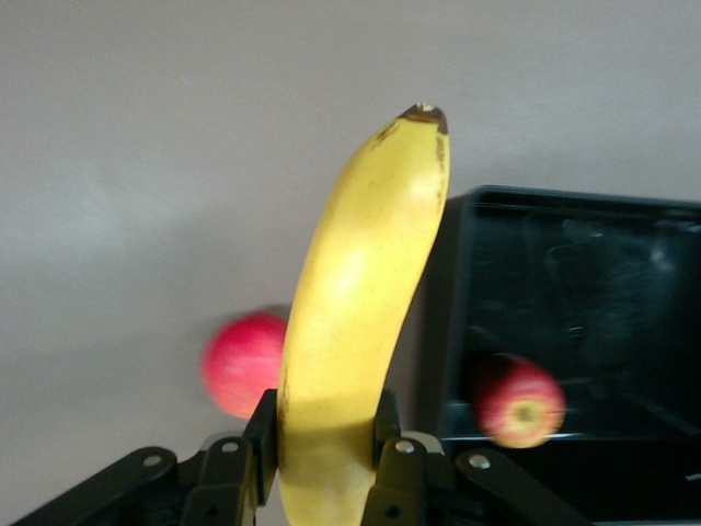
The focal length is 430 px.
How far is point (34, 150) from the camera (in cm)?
31.9
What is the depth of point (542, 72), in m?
0.354
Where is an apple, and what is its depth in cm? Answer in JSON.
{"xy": [239, 364], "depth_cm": 29.3}
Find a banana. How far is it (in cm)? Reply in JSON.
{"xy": [374, 238], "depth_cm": 11.8}
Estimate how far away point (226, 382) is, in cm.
29.6
